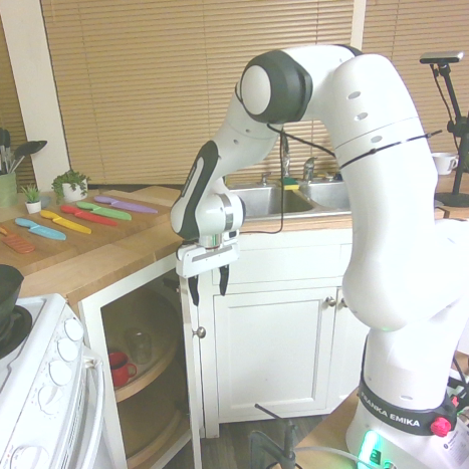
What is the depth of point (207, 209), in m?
0.904
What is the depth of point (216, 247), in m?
1.057
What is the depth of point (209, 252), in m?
1.068
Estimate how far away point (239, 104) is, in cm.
70.9
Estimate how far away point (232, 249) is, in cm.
111.0
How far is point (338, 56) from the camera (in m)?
0.591
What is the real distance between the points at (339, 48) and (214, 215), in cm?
41.5
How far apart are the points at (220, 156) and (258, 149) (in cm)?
7.4
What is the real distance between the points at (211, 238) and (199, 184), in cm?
23.8
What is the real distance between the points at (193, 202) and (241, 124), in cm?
20.1
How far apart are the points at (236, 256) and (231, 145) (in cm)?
43.4
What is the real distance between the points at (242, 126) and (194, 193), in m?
0.179
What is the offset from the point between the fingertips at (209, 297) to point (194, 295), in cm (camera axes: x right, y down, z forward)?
-4.4, -1.0, -3.1
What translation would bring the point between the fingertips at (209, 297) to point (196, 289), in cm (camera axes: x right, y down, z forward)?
-3.9, -2.9, -5.1
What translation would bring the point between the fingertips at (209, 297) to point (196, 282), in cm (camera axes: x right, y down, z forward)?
-4.0, -4.9, -5.7
